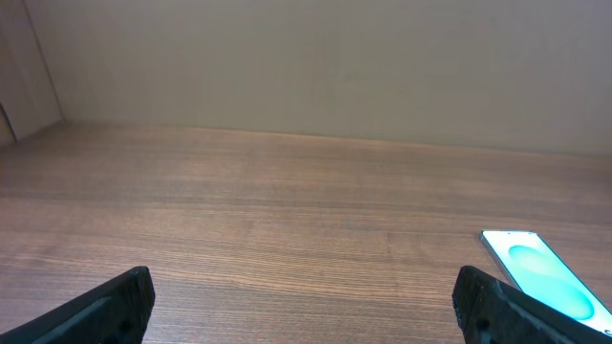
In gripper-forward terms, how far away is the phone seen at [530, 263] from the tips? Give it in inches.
Roughly 7.4 in.

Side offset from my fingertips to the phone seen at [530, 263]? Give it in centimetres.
24.4 cm to the right.

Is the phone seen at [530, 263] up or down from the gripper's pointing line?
Down.

